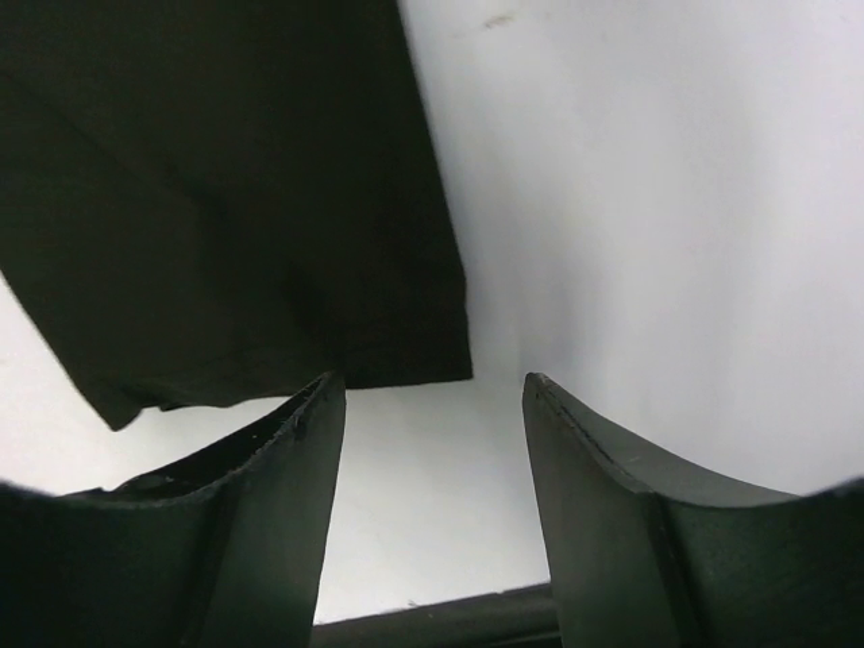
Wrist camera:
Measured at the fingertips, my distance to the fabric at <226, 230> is 3.0 inches.
